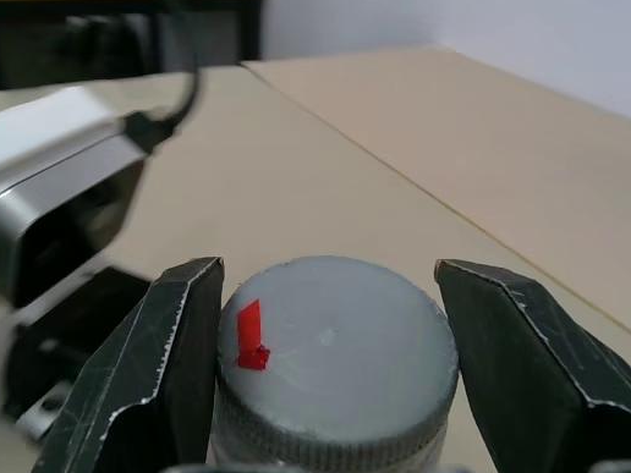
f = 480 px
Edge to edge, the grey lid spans 4 centimetres.
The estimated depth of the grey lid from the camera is 8 centimetres.
